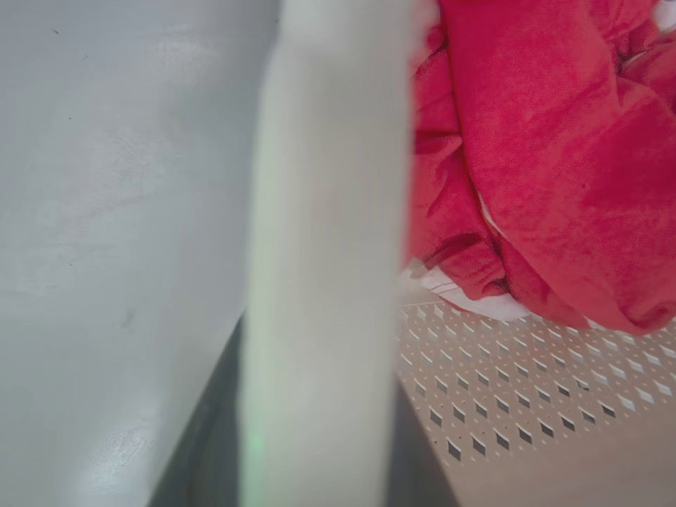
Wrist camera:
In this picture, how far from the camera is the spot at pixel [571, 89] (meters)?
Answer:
0.15
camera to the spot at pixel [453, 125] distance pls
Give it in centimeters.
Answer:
17
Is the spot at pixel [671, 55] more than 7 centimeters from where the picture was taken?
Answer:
Yes.
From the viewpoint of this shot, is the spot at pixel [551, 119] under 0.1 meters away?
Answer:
No.
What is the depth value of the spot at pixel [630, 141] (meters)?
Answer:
0.16
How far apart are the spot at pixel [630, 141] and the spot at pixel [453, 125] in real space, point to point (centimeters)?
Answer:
8
